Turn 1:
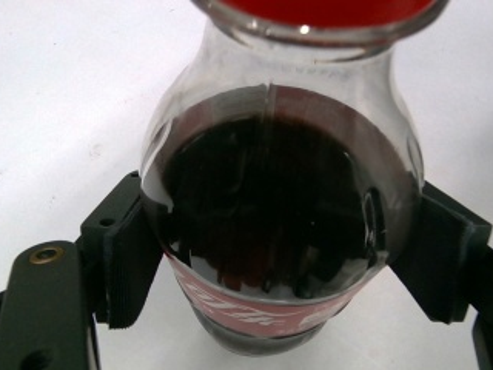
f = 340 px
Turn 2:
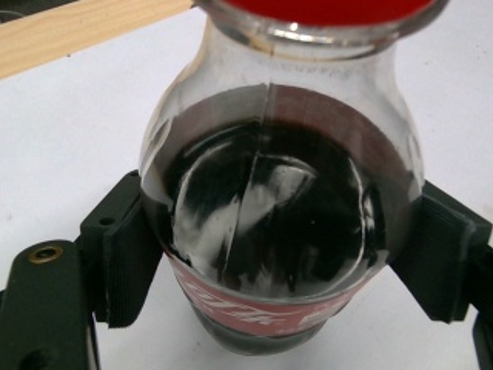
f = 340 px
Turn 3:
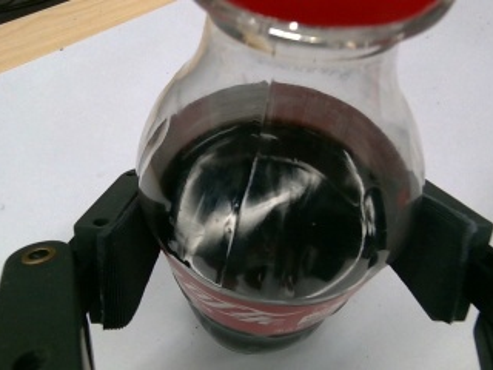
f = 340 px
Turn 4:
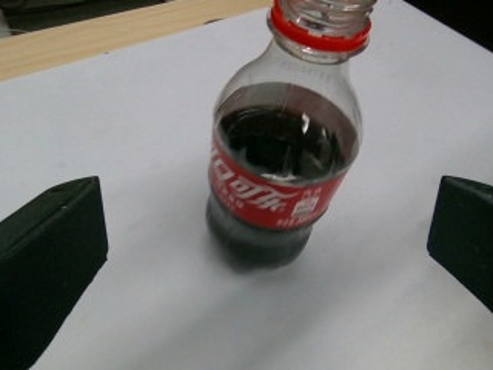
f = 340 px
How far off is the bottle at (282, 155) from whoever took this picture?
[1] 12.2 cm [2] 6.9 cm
1
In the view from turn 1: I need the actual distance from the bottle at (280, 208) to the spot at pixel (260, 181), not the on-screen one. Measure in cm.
0.7 cm
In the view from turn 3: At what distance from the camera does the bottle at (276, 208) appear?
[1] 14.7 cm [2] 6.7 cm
2
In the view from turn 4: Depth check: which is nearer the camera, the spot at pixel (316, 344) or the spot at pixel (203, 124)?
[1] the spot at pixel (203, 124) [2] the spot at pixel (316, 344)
2
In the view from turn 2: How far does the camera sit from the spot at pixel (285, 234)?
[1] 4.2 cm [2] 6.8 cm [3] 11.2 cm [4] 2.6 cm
2
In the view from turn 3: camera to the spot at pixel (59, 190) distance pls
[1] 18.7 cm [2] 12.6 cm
1
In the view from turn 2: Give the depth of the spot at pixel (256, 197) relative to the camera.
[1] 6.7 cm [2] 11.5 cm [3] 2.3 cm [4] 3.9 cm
1
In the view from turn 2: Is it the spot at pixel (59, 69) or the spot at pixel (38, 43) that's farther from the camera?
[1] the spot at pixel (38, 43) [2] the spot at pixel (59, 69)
1
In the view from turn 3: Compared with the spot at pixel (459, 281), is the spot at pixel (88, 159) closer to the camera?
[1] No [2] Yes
1
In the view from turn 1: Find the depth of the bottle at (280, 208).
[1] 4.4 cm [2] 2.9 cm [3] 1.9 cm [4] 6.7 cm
4
